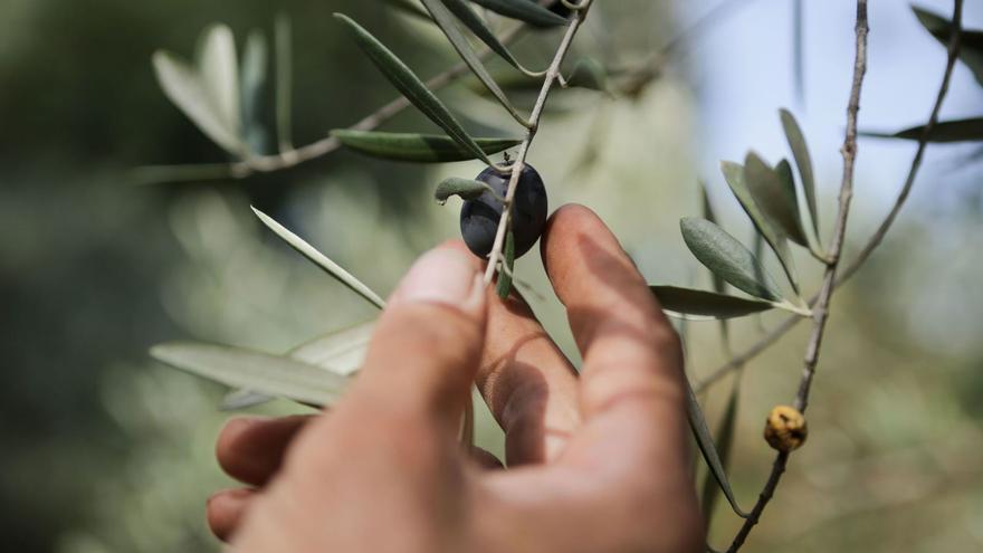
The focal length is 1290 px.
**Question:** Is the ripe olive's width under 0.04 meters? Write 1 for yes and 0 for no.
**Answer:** 1

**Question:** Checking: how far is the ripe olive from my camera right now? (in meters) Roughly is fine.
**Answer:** 0.27 meters.

